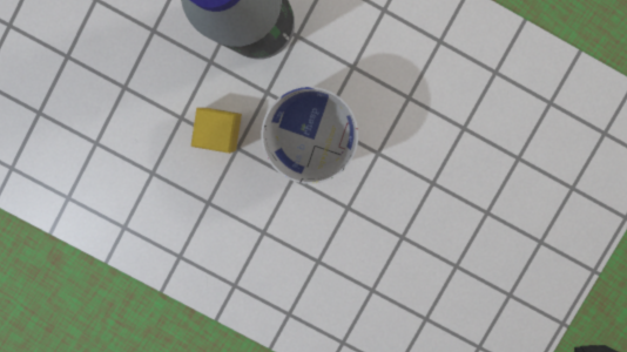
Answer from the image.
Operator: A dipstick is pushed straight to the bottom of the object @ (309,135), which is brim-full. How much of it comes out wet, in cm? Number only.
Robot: 5.6
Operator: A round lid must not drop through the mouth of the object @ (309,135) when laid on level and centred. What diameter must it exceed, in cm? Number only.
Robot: 5.9
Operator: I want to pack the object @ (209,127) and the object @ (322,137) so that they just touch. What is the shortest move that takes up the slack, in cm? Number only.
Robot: 2.4
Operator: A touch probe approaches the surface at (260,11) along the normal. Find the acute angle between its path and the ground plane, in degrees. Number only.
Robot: 22
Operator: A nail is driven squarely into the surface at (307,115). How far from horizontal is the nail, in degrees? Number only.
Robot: 90
